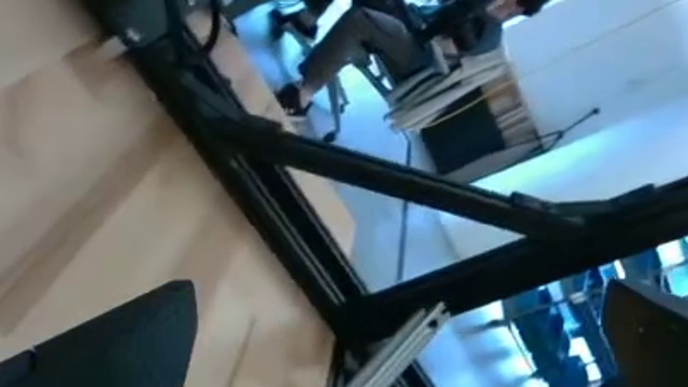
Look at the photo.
Operator: How far from the camera would you say point (94, 28) is?
Robot: approx. 38.3 centimetres
Operator: what is distance of point (310, 353) to the camera
Robot: approx. 46.3 centimetres
Operator: Of point (305, 283) and point (565, 53), which is a longer way from the camera?
Robot: point (565, 53)
Operator: How far is point (387, 165) from me, looking through this camera?
Robot: approx. 43.1 centimetres
Operator: What is the depth value of point (685, 137)?
Robot: approx. 402.0 centimetres
Operator: From the viewpoint of this shot, is point (646, 77) under 800 centimetres away?
Robot: yep
Operator: From point (646, 77), how far is point (305, 283)?
Robot: approx. 462.5 centimetres
